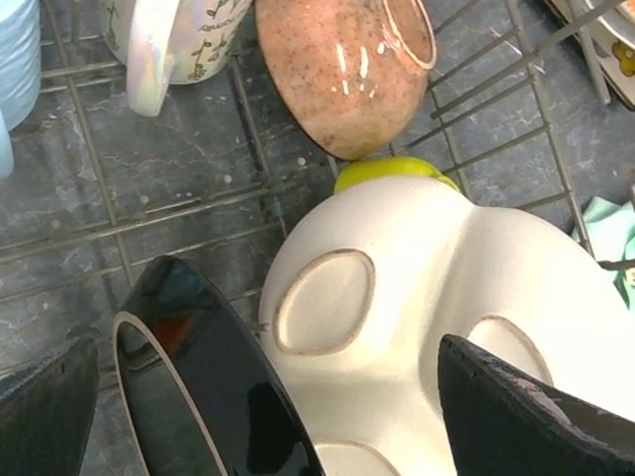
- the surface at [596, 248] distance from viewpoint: 21.0 inches
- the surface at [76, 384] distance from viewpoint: 4.9 inches
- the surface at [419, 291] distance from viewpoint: 11.1 inches
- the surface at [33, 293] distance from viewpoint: 14.0 inches
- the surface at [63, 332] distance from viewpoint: 14.2 inches
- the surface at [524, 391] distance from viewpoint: 4.1 inches
